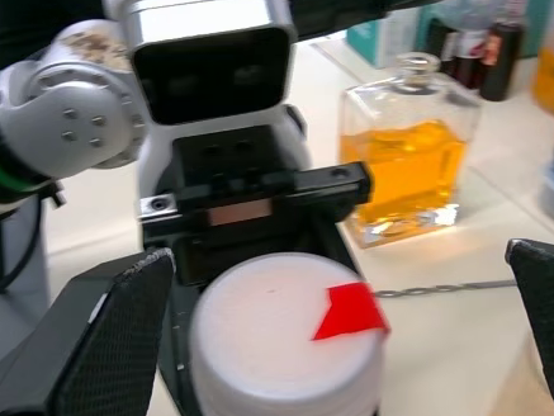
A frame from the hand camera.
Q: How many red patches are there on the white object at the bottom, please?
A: One red patch
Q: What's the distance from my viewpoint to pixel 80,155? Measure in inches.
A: 9.1 inches
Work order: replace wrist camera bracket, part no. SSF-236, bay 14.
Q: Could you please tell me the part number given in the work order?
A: The part number is SSF-236.
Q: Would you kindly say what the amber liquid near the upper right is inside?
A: A clear glass bottle
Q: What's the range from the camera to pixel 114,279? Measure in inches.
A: 3.1 inches
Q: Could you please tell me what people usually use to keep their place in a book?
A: A bookmark
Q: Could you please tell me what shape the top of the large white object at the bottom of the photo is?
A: The top of the white object is round.
